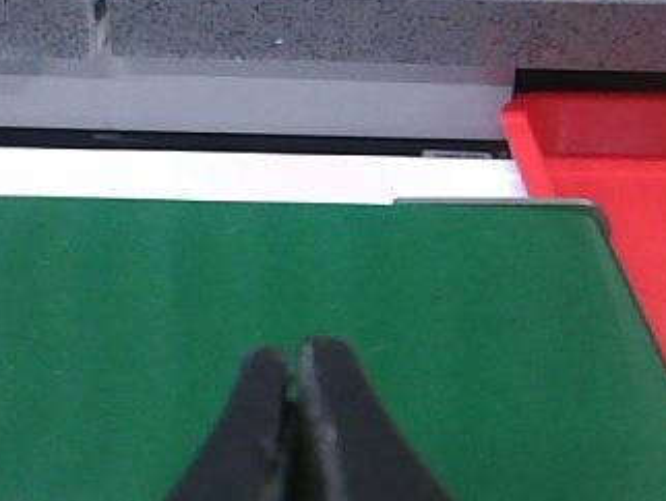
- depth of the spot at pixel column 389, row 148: 56.9 cm
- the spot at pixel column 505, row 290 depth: 33.5 cm
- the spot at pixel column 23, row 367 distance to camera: 29.6 cm
